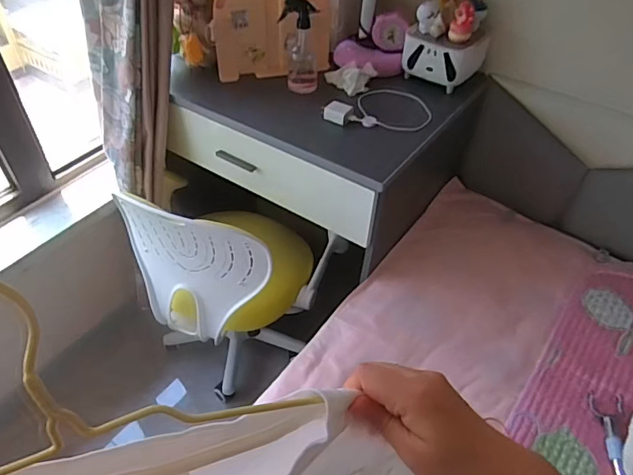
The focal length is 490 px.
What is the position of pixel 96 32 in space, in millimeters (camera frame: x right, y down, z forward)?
(-498, -457, 1122)

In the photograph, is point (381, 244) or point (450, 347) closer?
point (450, 347)

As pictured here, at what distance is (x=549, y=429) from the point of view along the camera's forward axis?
92.7cm

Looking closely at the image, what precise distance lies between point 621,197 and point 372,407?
1.195 meters

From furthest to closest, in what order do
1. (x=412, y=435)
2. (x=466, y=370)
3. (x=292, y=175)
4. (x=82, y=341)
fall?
(x=82, y=341)
(x=292, y=175)
(x=466, y=370)
(x=412, y=435)

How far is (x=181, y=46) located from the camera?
47.48 inches

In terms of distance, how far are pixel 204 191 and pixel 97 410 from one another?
76.4 centimetres

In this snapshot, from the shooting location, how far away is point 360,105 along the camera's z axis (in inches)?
44.62

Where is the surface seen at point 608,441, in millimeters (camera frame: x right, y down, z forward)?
(544, 385, 910)

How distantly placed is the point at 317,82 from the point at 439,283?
1.799 ft

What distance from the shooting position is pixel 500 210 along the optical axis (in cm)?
134.6

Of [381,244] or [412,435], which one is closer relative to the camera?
[412,435]

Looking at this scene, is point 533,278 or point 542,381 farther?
point 533,278

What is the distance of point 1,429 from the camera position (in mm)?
1256

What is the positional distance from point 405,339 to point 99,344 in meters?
0.970

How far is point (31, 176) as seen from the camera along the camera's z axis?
1239mm

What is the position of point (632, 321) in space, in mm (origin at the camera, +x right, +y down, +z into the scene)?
(686, 187, 1093)

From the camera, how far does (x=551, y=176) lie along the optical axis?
1.390 meters

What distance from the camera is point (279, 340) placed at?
1405 millimetres

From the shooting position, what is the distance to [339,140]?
1.073m

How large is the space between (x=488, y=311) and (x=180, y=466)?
958 mm

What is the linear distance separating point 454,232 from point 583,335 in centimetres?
37.2

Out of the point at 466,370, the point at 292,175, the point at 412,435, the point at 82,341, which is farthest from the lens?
the point at 82,341
